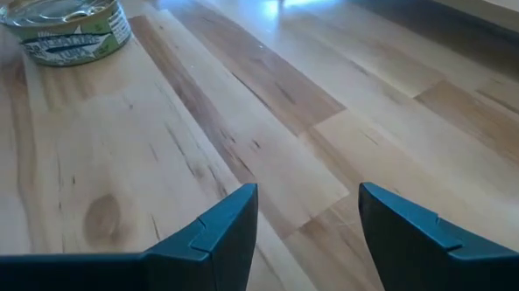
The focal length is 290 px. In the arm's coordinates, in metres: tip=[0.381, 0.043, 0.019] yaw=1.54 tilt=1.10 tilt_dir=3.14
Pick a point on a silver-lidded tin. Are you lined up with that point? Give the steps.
Silver-lidded tin: pixel (66, 22)
Where the gripper would land if it went straight down: (310, 231)
Error right in the image ≈ -0.174 m
Error up in the image ≈ 0.149 m
Image right, in the arm's axes = (cos(yaw), sin(yaw)) = (cos(1.54), sin(1.54)) = (0.031, 1.000)
Image up, in the arm's axes = (-sin(yaw), cos(yaw)) = (-1.000, 0.031)
Move = error right × image right + error up × image up = -0.174 × (0.031, 1.000) + 0.149 × (-1.000, 0.031) = (-0.154, -0.169) m
Target = tip + move = (0.381, 0.043) + (-0.154, -0.169) = (0.227, -0.126) m
Length of the move = √((-0.154)² + (-0.169)²) = 0.229 m
Lined up (within 0.02 m)? 0.229 ≥ 0.02, so no
